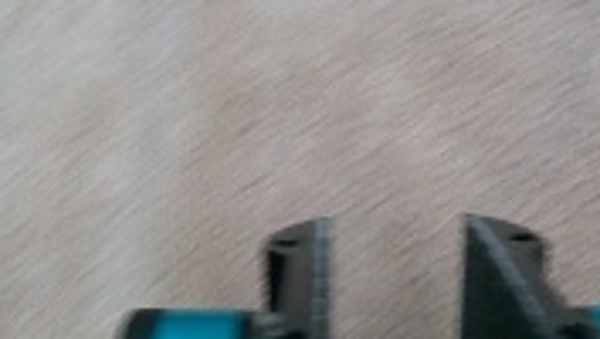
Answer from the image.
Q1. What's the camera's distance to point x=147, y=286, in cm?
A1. 14.9 cm

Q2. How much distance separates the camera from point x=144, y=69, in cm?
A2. 18.9 cm

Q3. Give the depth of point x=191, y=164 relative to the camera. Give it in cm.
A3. 16.6 cm

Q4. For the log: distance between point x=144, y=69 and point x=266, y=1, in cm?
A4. 3.5 cm

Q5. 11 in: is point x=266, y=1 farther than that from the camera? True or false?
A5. False

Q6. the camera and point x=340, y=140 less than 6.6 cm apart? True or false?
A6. False

